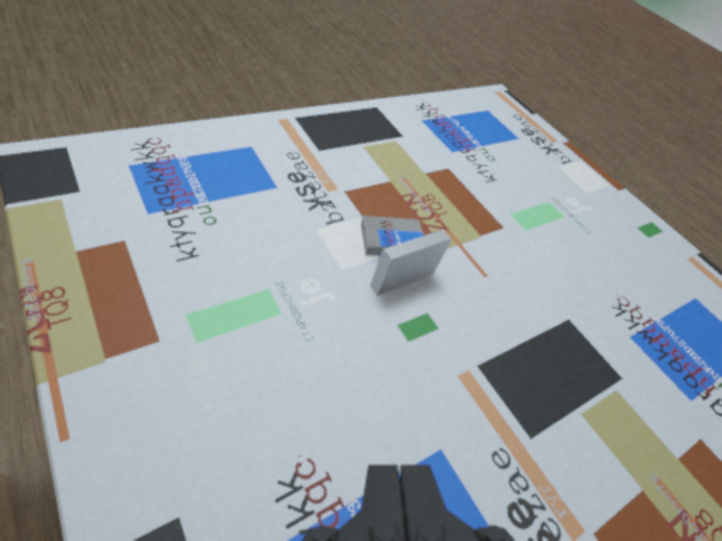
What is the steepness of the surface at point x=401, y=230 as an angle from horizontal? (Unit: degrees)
0
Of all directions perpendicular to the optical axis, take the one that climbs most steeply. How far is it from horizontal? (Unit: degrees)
41
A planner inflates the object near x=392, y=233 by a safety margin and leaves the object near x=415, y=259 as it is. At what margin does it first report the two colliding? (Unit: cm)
0.8
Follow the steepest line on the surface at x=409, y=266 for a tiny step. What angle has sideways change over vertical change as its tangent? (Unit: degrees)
0
